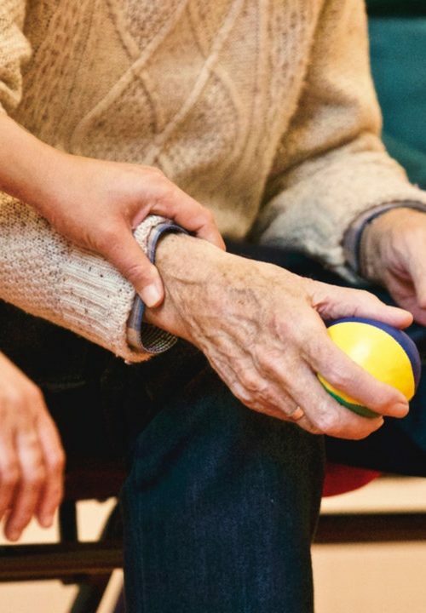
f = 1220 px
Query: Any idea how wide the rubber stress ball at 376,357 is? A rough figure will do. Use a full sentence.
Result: To grasp the rubber stress ball at 376,357, the gripper must open about 7 cm.
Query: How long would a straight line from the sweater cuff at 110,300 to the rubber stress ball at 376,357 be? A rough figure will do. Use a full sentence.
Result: Going straight from the sweater cuff at 110,300 to the rubber stress ball at 376,357 covers 19 cm.
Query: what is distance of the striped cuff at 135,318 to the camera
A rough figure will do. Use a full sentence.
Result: The striped cuff at 135,318 is at a depth of 83 cm.
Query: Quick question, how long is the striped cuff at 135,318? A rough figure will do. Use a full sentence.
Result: The length of the striped cuff at 135,318 is about 9 cm.
